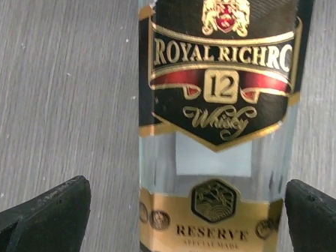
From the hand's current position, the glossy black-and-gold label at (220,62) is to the right.
